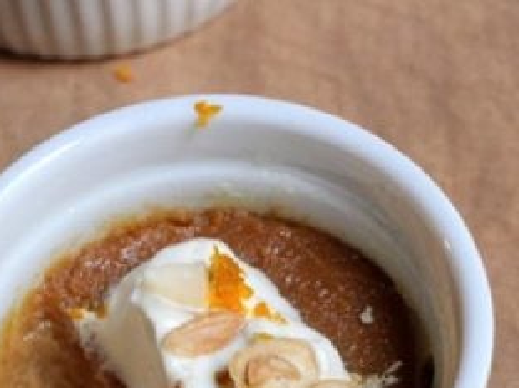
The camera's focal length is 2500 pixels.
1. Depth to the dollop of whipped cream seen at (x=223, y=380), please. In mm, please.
~395 millimeters
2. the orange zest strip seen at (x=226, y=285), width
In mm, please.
~6 millimeters
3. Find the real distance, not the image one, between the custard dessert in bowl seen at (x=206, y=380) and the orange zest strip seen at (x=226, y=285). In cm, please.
~1.8 centimeters
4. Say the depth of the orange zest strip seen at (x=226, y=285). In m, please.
~0.403 meters
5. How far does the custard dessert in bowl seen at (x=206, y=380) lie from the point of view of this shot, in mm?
~394 millimeters
